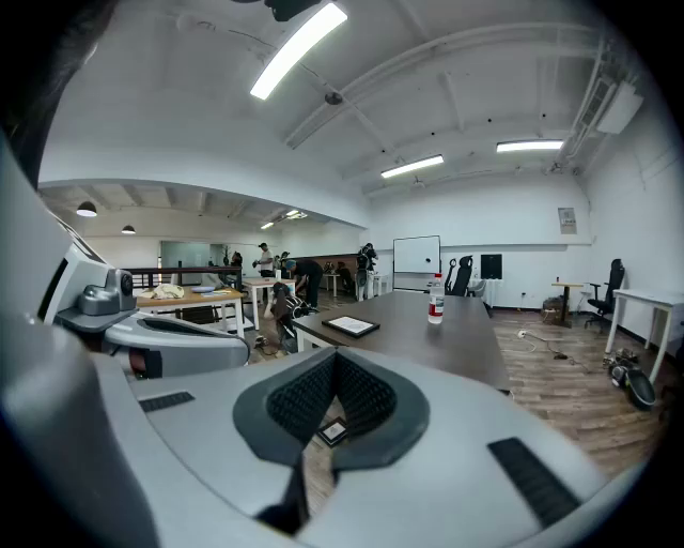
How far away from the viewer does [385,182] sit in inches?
160.33

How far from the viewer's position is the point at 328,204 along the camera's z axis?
3585 millimetres

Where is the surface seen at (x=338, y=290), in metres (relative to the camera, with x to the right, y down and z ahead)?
(-0.044, 0.758, 5.836)

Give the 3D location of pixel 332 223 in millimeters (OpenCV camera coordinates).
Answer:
(-245, -1746, 5909)

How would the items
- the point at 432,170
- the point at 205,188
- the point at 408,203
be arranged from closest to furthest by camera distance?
the point at 205,188, the point at 432,170, the point at 408,203

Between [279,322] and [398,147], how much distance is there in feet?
12.46

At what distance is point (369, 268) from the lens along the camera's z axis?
406.4 cm

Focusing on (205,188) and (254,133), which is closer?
(205,188)

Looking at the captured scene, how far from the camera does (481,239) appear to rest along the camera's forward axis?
2.94 m

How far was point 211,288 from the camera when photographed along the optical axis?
1.37 meters

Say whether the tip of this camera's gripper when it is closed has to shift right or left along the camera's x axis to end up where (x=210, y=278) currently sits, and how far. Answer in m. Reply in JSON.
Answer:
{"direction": "left", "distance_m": 1.453}

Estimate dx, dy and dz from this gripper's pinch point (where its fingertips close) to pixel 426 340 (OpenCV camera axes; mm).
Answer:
(320, 202, 404)

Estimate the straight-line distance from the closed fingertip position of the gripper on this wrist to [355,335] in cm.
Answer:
50.5

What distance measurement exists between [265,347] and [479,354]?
2149mm

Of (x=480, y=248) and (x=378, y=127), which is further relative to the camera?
(x=480, y=248)

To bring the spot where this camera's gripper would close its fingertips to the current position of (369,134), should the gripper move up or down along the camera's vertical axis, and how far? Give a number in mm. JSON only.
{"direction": "up", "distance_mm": 2659}

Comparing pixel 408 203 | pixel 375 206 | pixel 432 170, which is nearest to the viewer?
pixel 432 170

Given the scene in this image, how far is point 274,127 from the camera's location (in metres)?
2.34

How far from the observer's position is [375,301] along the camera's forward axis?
117.6cm

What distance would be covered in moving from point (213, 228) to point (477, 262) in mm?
8569

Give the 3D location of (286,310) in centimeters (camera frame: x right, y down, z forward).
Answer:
(-54.5, 42.8, 160.7)

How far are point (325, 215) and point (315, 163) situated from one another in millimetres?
1249

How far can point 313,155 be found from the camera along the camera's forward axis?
3.21 metres

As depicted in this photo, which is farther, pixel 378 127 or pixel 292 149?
pixel 292 149

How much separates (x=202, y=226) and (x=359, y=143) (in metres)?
6.18

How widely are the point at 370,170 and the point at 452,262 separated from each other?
279.9cm

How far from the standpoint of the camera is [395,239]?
14.194 ft
